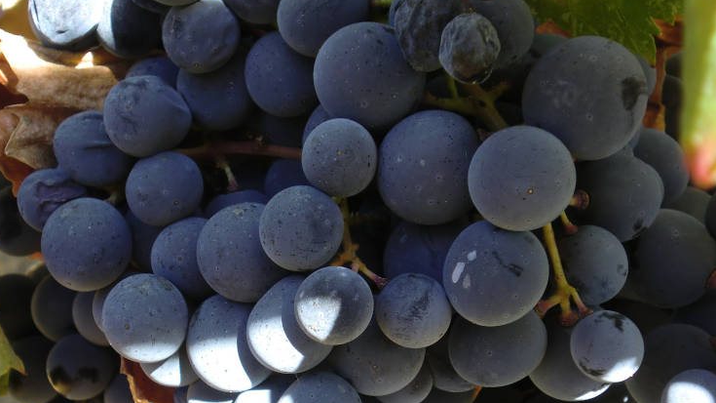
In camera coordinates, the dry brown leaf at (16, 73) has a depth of 0.185 m.
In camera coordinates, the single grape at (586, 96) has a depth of 0.149 m.
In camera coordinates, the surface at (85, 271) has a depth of 0.171 m.
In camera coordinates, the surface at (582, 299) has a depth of 0.160 m.
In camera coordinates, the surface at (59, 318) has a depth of 0.202 m.
